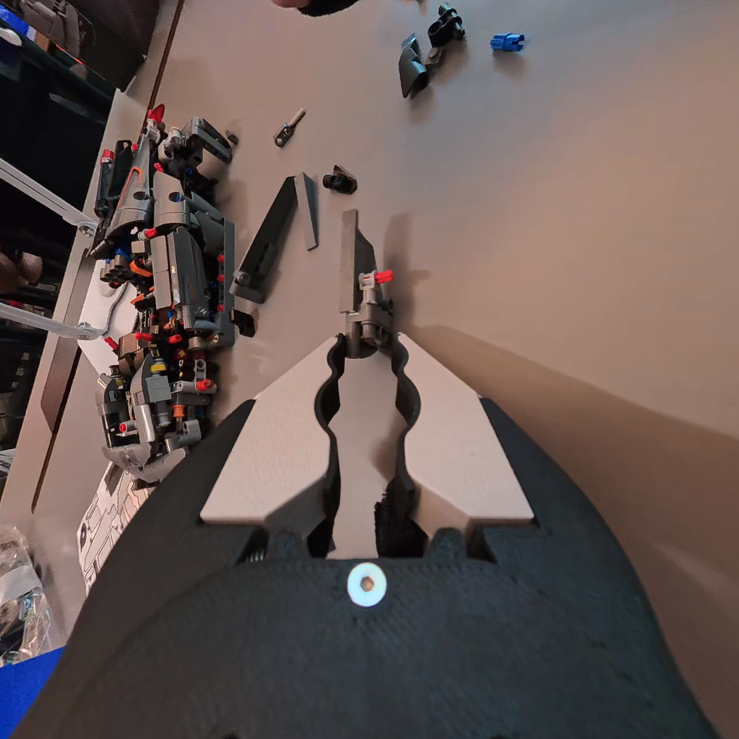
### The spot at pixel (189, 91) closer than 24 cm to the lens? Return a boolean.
False

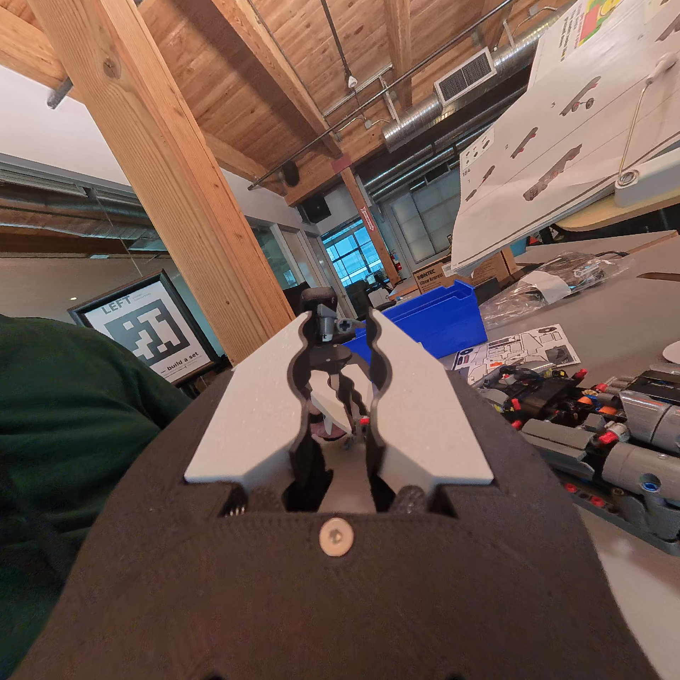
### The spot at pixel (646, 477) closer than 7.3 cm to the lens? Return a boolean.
False

